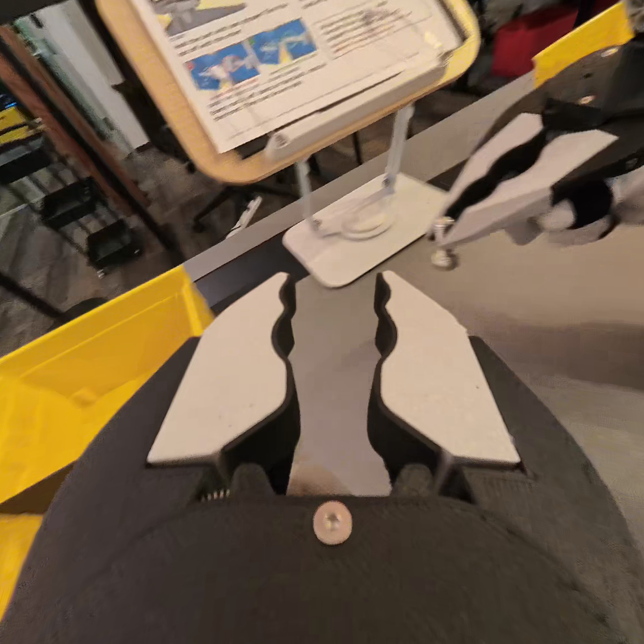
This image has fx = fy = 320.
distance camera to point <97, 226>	244 cm
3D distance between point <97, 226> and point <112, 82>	154 cm
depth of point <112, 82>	285 cm
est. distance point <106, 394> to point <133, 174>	325 cm
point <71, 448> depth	36 cm
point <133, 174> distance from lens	291 cm
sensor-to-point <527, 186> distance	17 cm
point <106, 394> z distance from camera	40 cm
